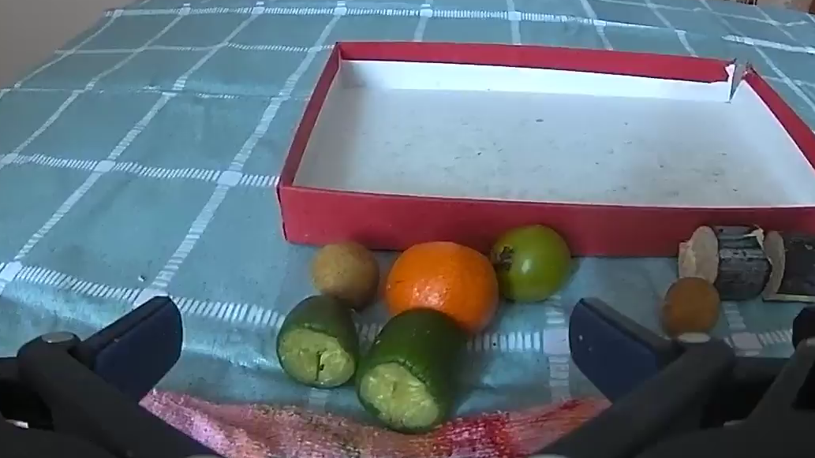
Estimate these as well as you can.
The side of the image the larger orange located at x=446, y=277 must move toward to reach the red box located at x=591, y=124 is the right.
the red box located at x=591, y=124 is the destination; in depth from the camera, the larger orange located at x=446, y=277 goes farther
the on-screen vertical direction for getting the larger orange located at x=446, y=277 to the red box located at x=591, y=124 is up
